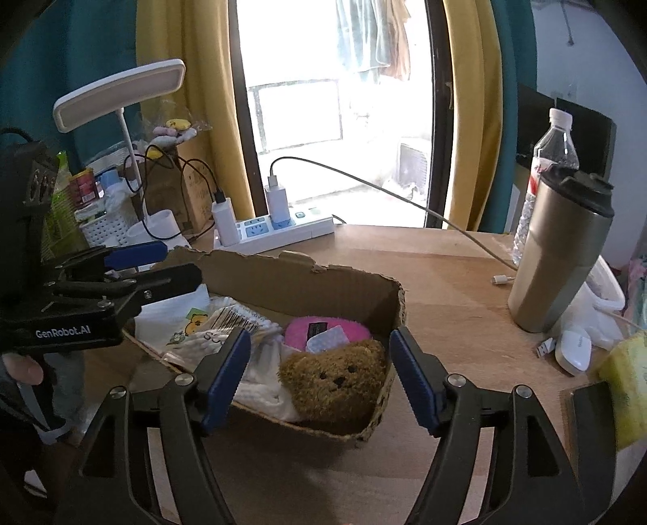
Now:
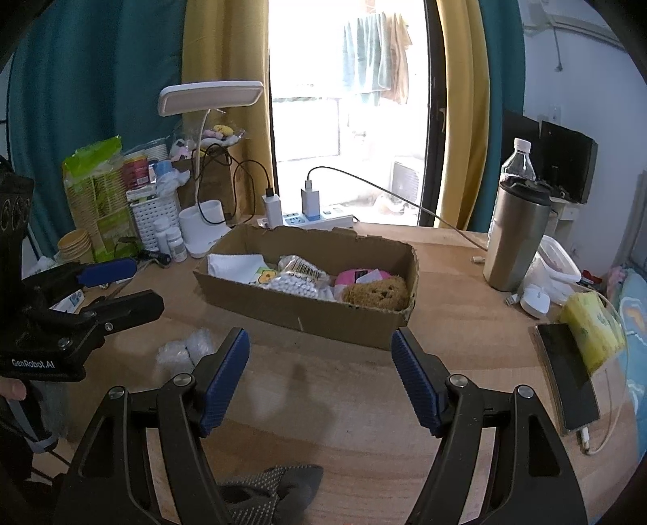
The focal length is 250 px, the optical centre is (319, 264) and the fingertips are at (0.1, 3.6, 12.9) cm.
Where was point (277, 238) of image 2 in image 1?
[212, 266]
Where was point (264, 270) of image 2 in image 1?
[195, 314]
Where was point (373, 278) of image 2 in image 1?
[334, 341]
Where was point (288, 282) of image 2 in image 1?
[202, 348]
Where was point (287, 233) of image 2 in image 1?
[223, 260]
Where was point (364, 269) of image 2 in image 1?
[324, 320]
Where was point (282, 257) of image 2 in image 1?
[215, 298]
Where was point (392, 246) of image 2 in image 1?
[369, 281]
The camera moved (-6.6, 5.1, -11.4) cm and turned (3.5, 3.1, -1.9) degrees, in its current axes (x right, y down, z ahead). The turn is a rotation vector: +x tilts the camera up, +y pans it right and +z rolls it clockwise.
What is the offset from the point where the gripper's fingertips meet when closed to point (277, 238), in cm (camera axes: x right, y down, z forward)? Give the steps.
Match in image 1: (212, 266)
Lens distortion: small
Without the rotation = (212, 266) rotated by (-3.5, -3.1, 1.9) degrees = (195, 278)
Parallax in x = 195 - 277 = -82 px
Pixels from centre = 195 - 319 = -124 px
Depth = (focal length * move right - pixels from centre * move ahead) / parallax = (250 * (-6.6) - (-124) * (-11.4)) / (-82) = (-1650 - 1413.6) / (-82) = -3063.6 / (-82) = 37.4 cm
Right of the camera ~ -6.4 cm
Down from the camera ~ -4.0 cm
From the fingertips = (right, down, depth) - fingertips = (-6.4, -4.0, 37.4) - (0.1, 3.6, 12.9) = (-6.5, -7.6, 24.5) cm
Between the fingers? no
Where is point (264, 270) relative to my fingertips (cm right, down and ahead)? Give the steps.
Match in image 1: (195, 314)
Lens distortion: too large to triangulate
Depth ~ 33.2 cm
Right of the camera ~ -7.5 cm
Down from the camera ~ 0.8 cm
From the fingertips = (right, down, depth) - fingertips = (-7.5, 0.8, 33.2) - (0.1, 3.6, 12.9) = (-7.6, -2.8, 20.3) cm
Between the fingers? no
